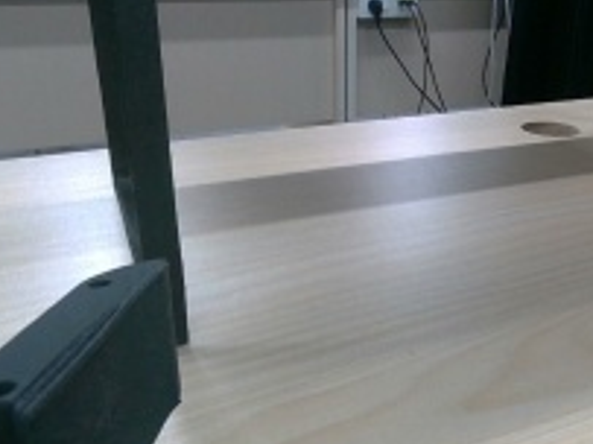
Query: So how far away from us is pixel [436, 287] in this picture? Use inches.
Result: 8.9
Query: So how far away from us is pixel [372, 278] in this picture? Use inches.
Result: 9.2
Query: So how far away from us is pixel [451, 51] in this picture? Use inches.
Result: 62.3
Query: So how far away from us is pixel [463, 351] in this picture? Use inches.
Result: 7.4
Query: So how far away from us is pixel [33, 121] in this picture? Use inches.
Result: 54.7
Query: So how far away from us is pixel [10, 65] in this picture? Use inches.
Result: 52.7
